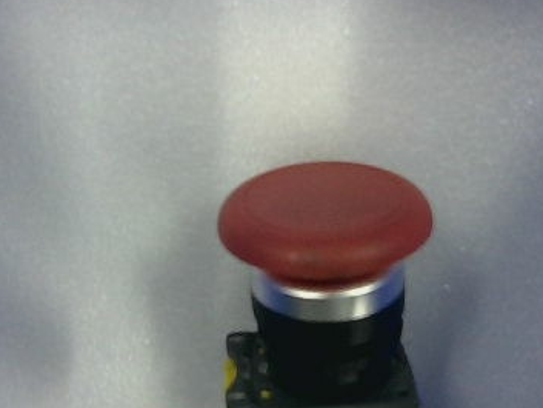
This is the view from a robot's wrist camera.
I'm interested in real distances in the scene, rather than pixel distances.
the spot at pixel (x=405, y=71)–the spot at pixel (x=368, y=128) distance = 14 mm
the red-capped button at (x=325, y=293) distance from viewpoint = 127 mm
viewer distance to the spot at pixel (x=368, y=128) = 148 mm
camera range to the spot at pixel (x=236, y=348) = 156 mm
